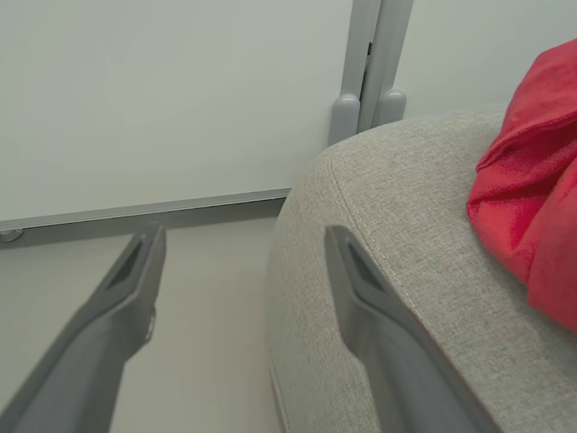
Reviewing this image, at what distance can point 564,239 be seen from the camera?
0.159m

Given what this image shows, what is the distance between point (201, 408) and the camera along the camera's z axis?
1.577 ft

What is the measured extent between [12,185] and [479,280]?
1.989 feet

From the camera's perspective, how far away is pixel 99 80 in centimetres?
47.8

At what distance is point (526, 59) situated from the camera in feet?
2.036

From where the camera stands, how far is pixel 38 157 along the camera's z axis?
52.3 cm

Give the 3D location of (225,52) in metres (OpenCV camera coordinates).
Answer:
(-0.080, -0.209, 0.500)

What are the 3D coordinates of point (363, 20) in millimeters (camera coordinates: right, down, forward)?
(96, -252, 523)

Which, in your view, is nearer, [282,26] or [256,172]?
[282,26]

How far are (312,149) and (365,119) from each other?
0.089 metres

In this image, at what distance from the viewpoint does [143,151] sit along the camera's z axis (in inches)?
22.10

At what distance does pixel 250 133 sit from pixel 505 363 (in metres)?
0.469

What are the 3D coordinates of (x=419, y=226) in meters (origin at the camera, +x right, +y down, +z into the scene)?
(0.072, 0.006, 0.237)

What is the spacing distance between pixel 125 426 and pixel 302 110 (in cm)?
47.2

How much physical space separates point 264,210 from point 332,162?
444 millimetres

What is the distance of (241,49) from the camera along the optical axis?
0.503m

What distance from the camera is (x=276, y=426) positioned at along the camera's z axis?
475 millimetres

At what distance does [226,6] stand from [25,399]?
0.494m

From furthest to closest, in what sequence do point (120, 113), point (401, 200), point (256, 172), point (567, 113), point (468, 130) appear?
point (256, 172), point (120, 113), point (468, 130), point (401, 200), point (567, 113)

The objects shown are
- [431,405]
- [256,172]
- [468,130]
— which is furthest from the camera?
[256,172]

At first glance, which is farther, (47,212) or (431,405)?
(47,212)

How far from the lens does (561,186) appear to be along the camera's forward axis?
184 mm

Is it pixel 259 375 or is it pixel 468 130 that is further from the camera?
pixel 259 375
